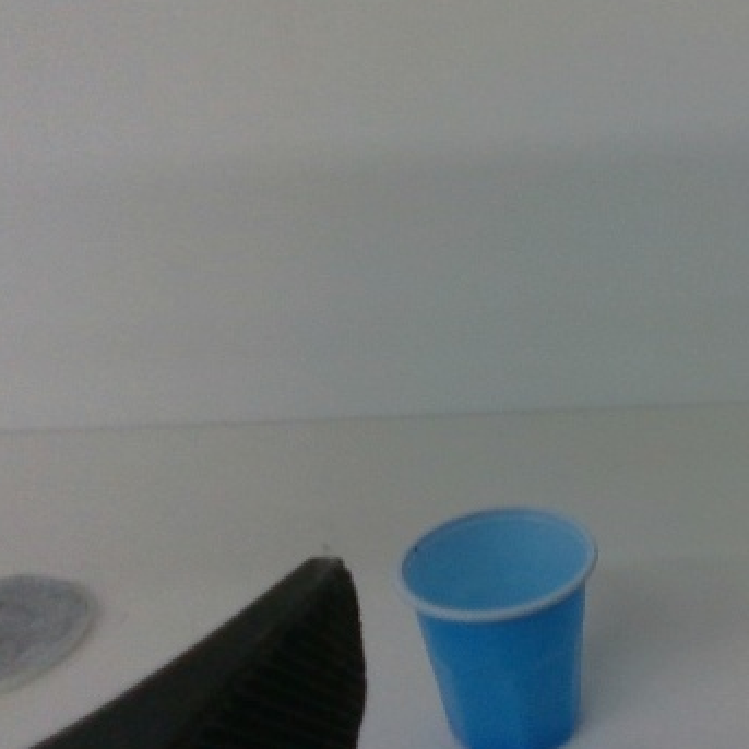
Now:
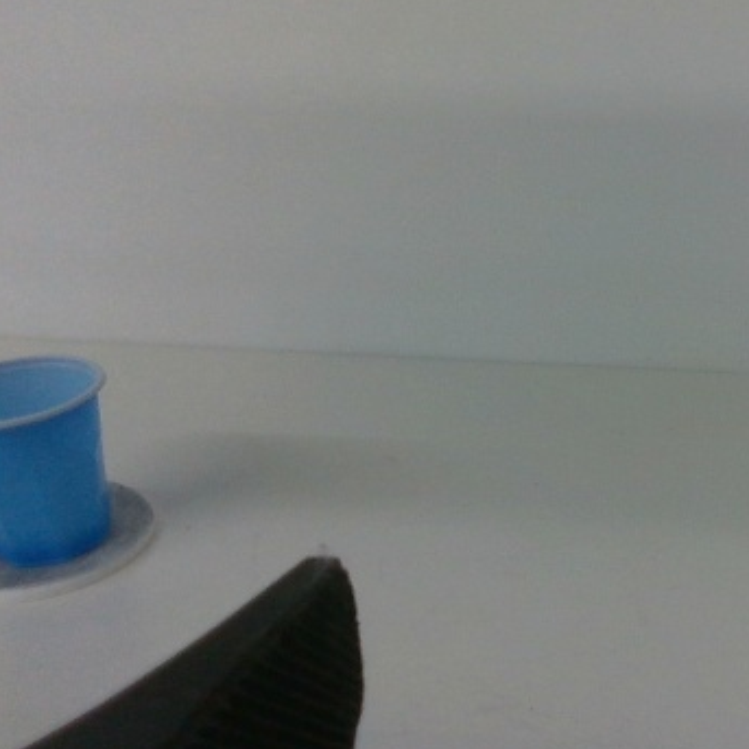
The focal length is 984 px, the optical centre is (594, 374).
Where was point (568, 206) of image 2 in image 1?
[494, 258]
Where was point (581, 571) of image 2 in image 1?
hidden
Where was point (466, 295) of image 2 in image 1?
[400, 355]
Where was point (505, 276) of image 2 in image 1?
[438, 332]
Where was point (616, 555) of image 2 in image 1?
hidden
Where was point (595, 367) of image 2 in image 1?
[535, 414]
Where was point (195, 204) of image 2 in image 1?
[118, 288]
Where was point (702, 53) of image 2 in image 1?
[609, 100]
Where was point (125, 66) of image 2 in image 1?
[36, 157]
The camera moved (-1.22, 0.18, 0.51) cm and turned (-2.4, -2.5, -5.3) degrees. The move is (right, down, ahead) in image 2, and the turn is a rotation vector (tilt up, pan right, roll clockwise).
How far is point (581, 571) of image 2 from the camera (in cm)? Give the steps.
Match in image 1: hidden, so can't triangulate
Depth by eye ≈ 44.7 cm
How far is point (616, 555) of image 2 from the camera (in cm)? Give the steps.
Match in image 1: hidden, so can't triangulate
Depth by eye ≈ 45.9 cm
